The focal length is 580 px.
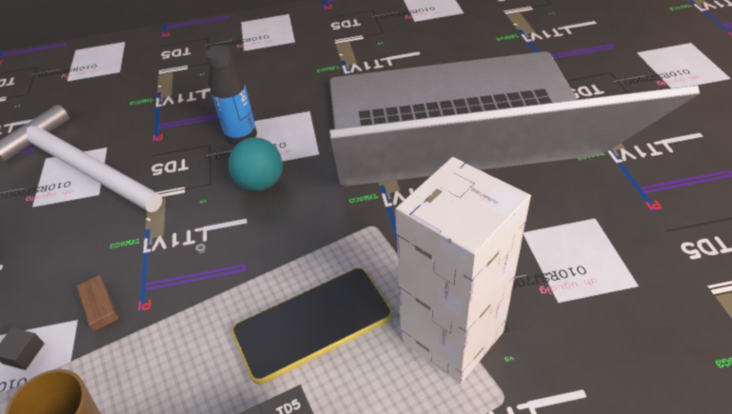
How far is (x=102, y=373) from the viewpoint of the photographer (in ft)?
1.89

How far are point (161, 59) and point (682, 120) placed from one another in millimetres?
796

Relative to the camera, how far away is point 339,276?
629 millimetres

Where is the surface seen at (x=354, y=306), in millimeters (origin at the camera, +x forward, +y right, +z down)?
(601, -12, 103)

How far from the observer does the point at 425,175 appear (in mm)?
736

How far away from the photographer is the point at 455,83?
851 millimetres

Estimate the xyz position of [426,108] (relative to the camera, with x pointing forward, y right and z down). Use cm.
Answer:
(81.6, 8.5, -13.8)

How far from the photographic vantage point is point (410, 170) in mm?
704

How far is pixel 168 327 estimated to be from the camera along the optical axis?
1.994ft

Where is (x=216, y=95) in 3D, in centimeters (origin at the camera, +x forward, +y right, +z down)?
(74.8, -19.2, -14.3)

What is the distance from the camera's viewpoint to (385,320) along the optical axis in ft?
1.93

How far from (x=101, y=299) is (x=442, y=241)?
0.40 m

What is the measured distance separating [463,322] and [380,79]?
49.2cm

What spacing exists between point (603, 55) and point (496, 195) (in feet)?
1.86

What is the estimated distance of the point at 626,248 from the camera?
25.26 inches

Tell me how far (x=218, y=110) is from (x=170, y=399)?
38.0cm

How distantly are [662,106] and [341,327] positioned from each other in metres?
0.38

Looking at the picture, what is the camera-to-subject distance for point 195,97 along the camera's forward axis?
0.89m
